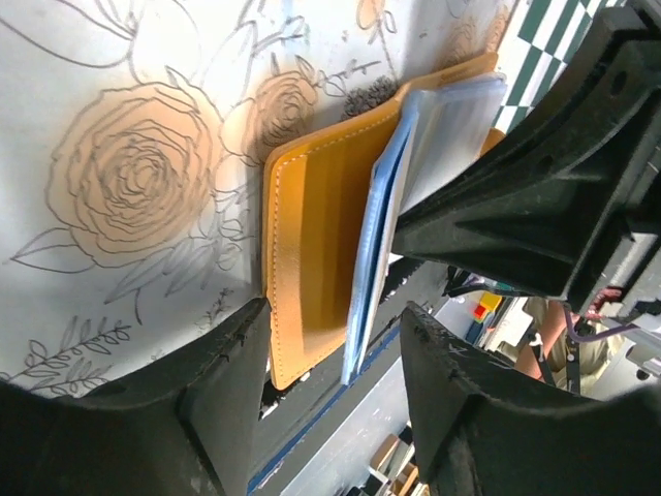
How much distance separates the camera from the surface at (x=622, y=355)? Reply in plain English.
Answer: Its depth is about 99.8 cm.
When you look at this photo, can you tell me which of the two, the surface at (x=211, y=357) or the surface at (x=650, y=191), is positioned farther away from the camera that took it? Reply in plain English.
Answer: The surface at (x=650, y=191), it's more distant.
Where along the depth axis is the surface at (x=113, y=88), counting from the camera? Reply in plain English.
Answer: Around 7.9 cm.
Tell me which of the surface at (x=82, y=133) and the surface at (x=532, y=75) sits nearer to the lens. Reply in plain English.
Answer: The surface at (x=82, y=133) is closest.
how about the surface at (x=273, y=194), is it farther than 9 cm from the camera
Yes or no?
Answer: yes
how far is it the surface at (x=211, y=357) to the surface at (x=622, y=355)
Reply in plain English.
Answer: Around 116.5 cm, point to point.
